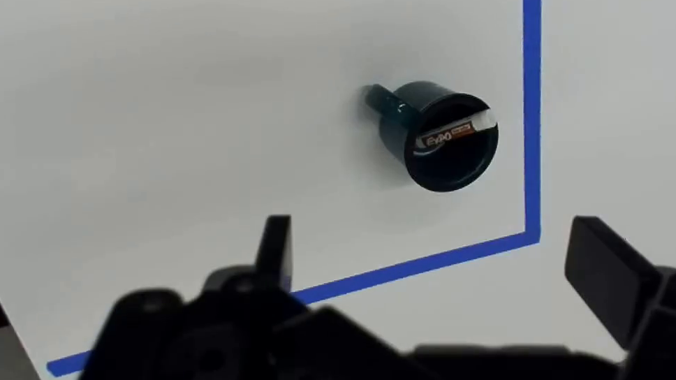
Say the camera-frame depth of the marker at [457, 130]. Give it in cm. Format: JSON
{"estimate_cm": 51.4}

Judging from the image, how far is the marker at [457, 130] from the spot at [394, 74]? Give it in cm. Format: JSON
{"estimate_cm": 10.6}

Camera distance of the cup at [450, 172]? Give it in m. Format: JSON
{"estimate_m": 0.538}

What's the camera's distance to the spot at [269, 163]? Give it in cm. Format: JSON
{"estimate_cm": 57.5}

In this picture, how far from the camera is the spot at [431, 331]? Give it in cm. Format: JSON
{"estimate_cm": 73.6}

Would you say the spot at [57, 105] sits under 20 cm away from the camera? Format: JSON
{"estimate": false}

